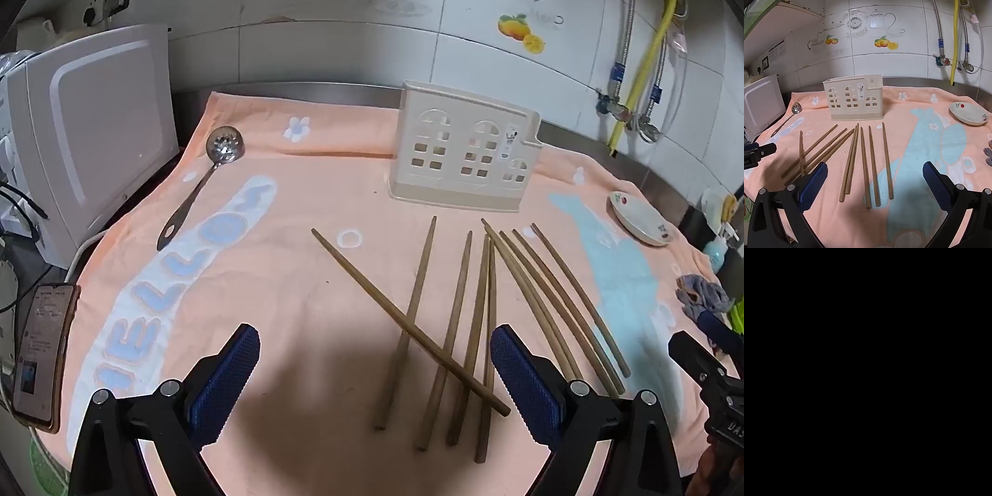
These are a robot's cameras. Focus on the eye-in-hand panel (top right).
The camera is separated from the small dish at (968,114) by 347 millimetres.
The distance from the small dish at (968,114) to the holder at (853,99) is 451 millimetres.
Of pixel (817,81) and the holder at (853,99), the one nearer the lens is the holder at (853,99).
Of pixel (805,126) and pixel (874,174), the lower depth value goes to pixel (874,174).
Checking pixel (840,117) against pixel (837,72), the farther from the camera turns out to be pixel (837,72).
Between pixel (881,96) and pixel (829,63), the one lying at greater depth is pixel (829,63).
